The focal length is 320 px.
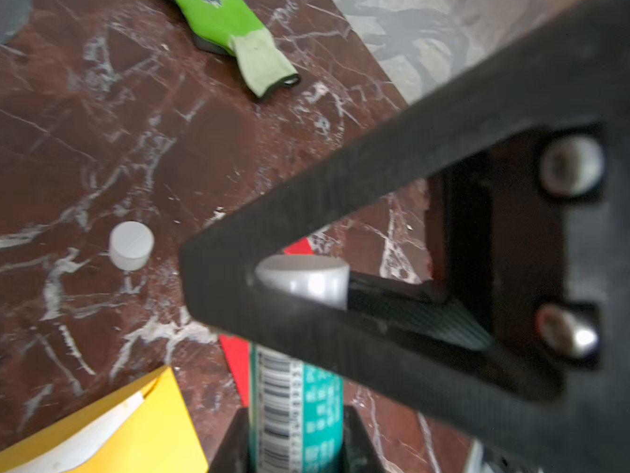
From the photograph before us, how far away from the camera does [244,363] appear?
0.722 feet

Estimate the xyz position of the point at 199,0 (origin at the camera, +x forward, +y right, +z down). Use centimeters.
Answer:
(31.5, -11.7, -22.1)

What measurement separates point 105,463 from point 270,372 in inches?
6.51

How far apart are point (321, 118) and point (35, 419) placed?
0.35m

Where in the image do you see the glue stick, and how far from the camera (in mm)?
[295, 404], 63 mm

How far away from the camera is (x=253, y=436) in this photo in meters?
0.07

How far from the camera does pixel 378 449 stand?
0.26 meters

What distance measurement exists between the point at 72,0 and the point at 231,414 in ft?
1.09

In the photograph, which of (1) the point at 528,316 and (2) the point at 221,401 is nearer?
(1) the point at 528,316

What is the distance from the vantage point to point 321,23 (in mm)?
475

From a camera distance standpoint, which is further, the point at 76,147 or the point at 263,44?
the point at 263,44

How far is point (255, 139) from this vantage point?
312mm

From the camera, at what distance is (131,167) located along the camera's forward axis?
231 millimetres

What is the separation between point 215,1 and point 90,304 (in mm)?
312

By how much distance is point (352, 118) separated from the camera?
0.42m

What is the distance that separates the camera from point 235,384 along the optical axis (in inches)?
8.38

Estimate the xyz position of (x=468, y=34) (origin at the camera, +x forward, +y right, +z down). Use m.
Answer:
(0.525, 0.241, -0.300)

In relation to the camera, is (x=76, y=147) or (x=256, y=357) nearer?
(x=256, y=357)
